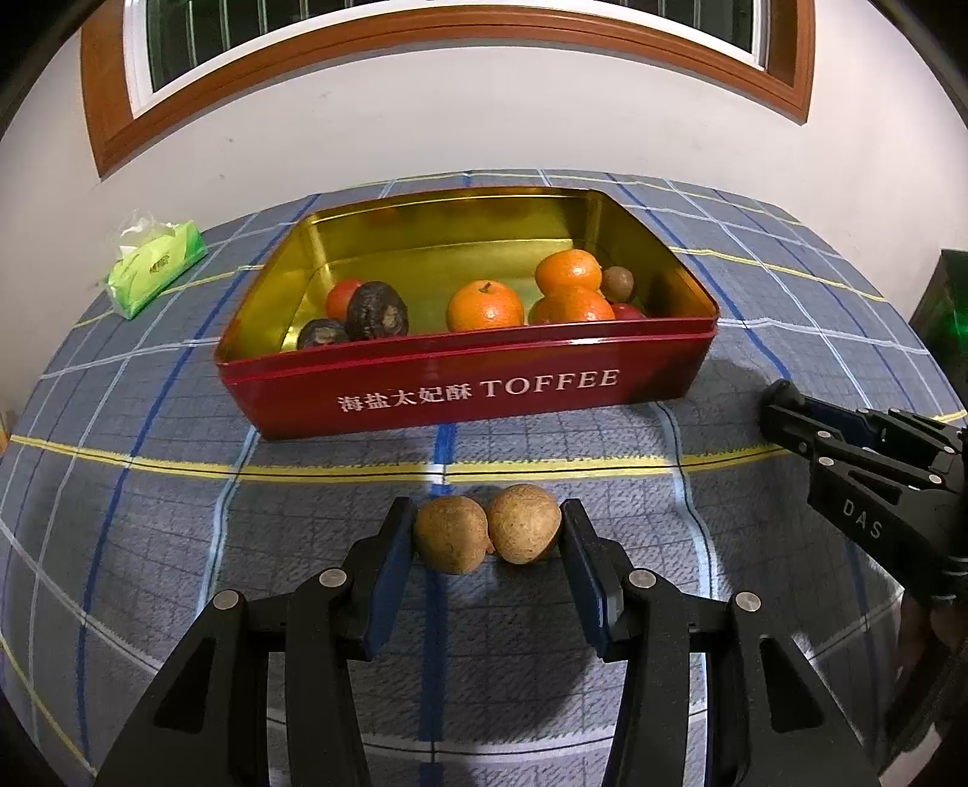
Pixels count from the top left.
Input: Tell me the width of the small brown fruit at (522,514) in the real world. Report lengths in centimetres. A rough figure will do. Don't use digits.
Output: Two centimetres
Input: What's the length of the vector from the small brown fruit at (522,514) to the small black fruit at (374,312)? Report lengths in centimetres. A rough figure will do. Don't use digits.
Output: Twelve centimetres
